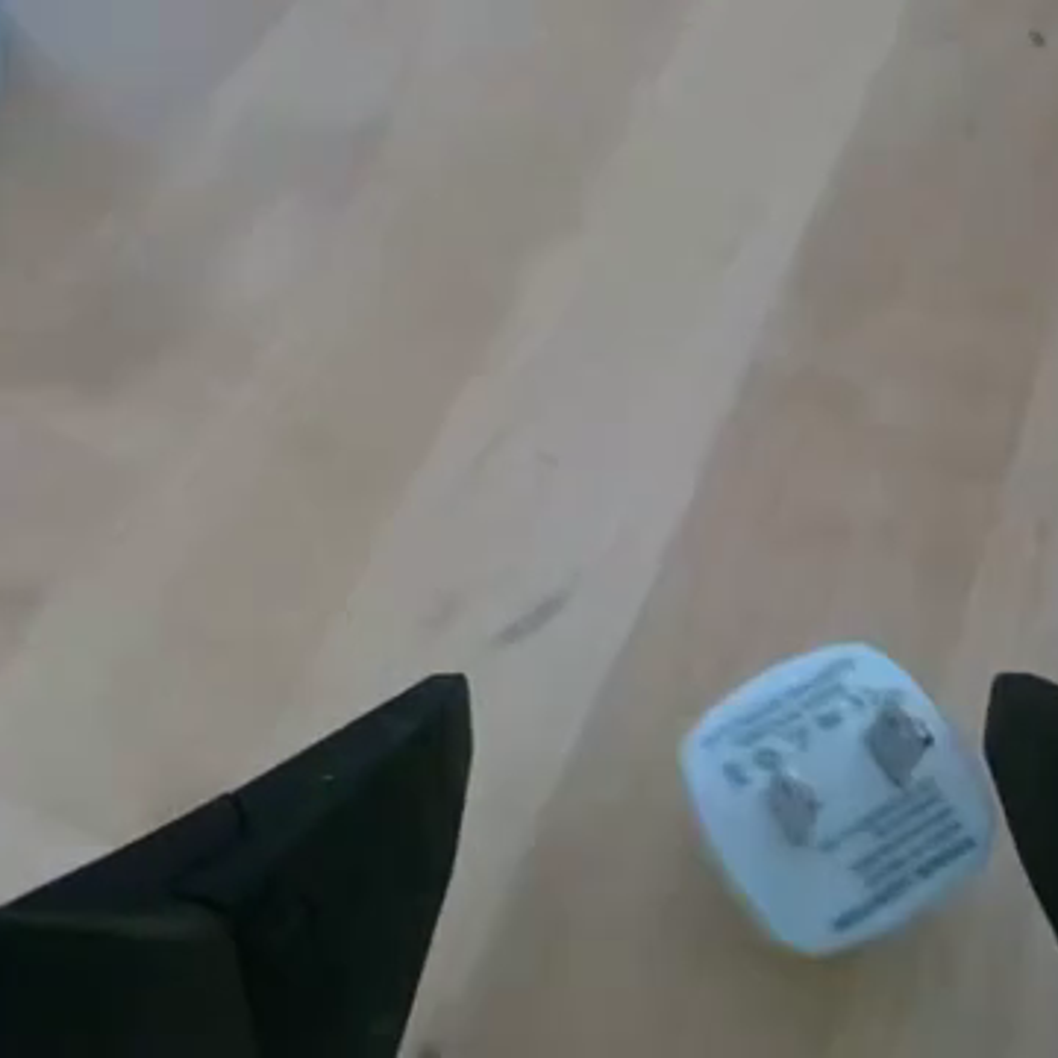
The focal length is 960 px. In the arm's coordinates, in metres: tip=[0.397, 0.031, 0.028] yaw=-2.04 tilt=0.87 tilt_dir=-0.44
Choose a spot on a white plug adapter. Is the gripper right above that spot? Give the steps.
White plug adapter: at (827, 765)
Where the gripper would land: (724, 705)
Offset right in the image: about 0.010 m
Offset up in the image: about -0.009 m
Image right, in the arm's axes = (cos(yaw), sin(yaw)) = (cos(-2.04), sin(-2.04)) = (-0.452, -0.892)
Image up, in the arm's axes = (-sin(yaw), cos(yaw)) = (0.892, -0.452)
Move = offset right * image right + offset up * image up = 0.010 * (-0.452, -0.892) + (-0.009) * (0.892, -0.452) = (-0.013, -0.005) m
New position = tip + move = (0.397, 0.031) + (-0.013, -0.005) = (0.384, 0.026) m
Distance to move = sqrt((-0.013)^2 + (-0.005)^2) = 0.014 m
Lined up (within 0.02 m)? 0.014 < 0.02, so yes
